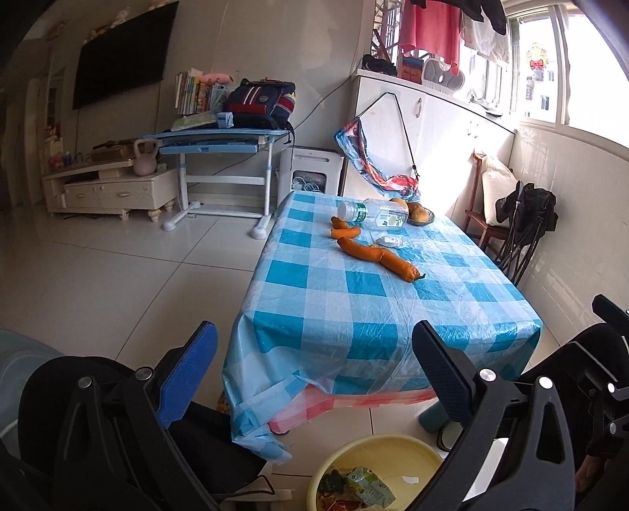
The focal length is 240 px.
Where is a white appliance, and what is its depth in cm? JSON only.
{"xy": [309, 169], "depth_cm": 132.5}
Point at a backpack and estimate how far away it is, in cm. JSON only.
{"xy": [265, 103], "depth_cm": 96.6}
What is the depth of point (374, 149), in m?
1.246
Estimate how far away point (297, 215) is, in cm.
51.9
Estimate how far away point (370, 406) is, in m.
0.407
